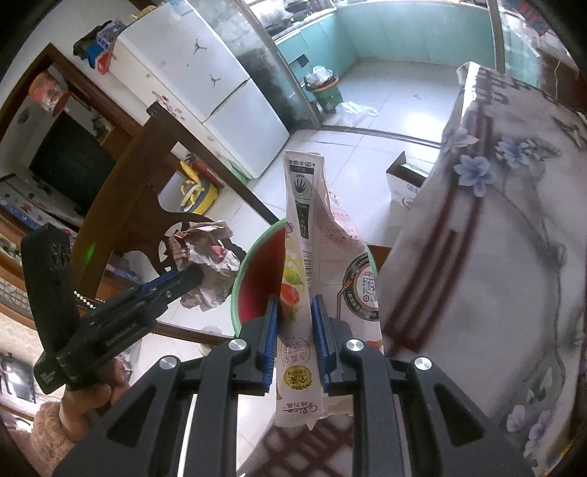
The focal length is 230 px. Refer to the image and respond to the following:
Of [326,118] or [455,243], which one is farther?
[326,118]

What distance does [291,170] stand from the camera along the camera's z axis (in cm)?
13.2

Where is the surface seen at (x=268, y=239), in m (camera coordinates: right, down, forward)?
(-0.048, -0.013, 0.410)

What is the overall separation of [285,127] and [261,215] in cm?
147.1

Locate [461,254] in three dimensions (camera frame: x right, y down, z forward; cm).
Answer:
(16.3, 0.7, 17.5)

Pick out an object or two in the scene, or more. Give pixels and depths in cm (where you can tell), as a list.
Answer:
- flat pink snack bag (312, 235): 13.2 cm
- flowered cloth (495, 239)
- bin (256, 278): 42.5 cm

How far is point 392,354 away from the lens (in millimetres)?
171

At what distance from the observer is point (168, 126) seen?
0.333 meters

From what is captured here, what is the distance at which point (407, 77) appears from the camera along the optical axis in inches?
56.29

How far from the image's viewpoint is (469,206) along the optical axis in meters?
0.187

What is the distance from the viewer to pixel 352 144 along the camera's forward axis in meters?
1.342

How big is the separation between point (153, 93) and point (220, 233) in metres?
1.460

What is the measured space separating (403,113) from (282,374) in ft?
5.668

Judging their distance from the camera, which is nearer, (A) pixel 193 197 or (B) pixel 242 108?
(B) pixel 242 108

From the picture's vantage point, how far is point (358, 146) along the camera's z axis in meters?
1.309

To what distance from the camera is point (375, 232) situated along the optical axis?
1.028 meters

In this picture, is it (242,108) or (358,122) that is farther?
(358,122)

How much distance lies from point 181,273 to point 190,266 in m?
0.011
